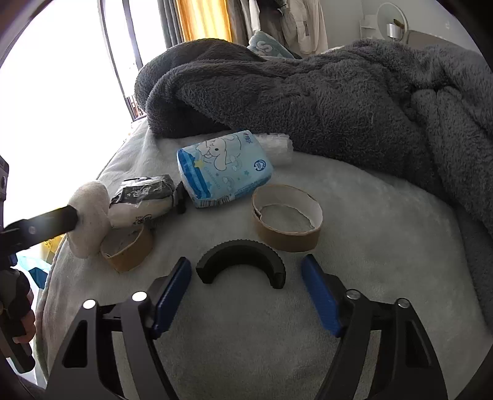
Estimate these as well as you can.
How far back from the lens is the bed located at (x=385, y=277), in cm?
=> around 9.6 cm
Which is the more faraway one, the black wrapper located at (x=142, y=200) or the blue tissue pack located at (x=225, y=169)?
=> the blue tissue pack
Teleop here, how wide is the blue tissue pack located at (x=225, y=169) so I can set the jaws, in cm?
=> around 7.6 cm
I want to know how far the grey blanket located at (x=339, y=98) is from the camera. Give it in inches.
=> around 6.7 in
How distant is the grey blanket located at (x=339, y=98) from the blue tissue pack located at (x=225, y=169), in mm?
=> around 154 mm
